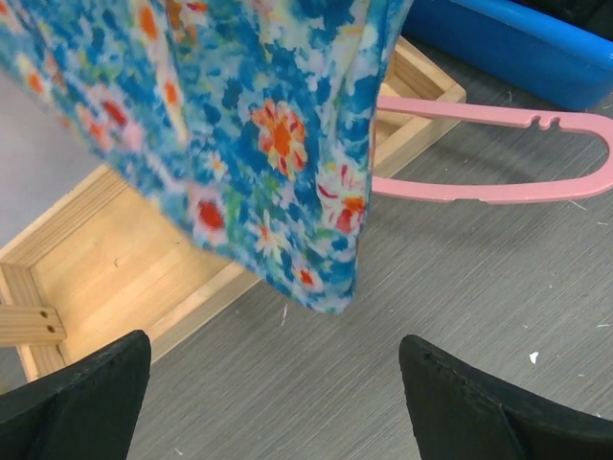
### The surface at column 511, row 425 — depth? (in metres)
0.074m

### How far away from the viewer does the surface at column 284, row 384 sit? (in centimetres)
42.9cm

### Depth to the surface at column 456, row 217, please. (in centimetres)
42.2cm

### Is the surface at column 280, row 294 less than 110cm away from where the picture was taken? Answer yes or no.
yes

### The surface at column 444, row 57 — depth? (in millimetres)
456mm

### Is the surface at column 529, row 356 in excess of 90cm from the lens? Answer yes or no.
no

